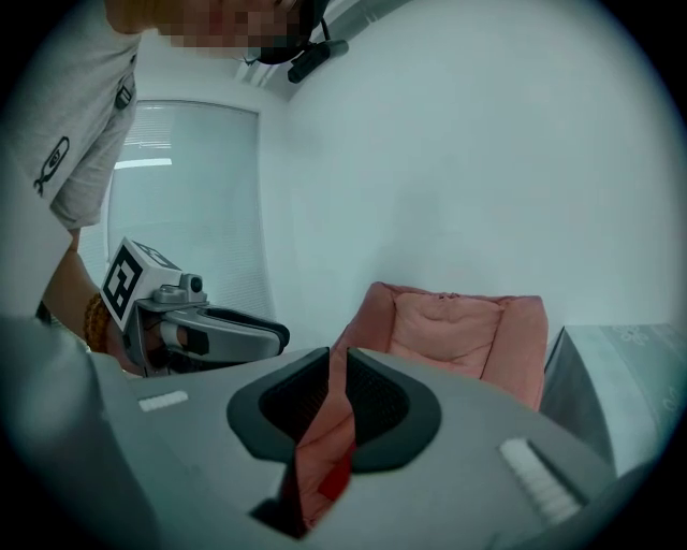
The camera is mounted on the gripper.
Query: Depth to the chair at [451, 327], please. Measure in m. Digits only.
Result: 0.43
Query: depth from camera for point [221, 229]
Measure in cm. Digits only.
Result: 98
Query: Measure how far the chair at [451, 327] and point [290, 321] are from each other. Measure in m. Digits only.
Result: 1.23
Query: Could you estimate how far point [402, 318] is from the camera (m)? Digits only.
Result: 0.57
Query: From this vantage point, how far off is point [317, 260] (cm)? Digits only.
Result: 108
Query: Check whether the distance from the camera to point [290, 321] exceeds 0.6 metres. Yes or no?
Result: yes
